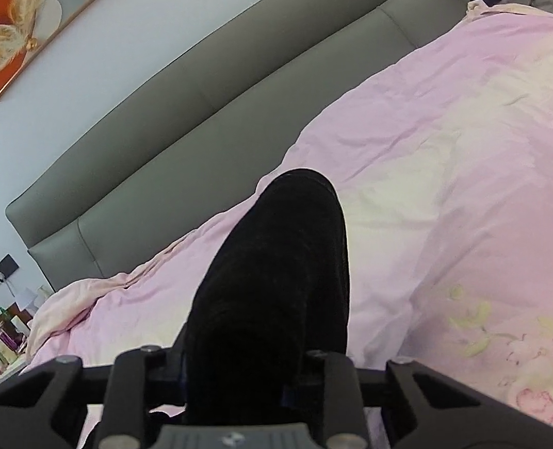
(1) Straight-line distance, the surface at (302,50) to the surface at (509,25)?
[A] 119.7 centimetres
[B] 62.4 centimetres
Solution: [B]
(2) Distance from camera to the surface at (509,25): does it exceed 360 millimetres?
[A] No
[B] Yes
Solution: [B]
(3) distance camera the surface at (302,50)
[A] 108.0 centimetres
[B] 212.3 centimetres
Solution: [A]
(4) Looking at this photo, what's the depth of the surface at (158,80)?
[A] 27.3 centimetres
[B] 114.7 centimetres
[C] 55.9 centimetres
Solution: [B]
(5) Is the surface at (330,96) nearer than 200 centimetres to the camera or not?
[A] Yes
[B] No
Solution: [A]
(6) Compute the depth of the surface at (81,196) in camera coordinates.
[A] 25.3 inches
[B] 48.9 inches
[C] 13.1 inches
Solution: [B]
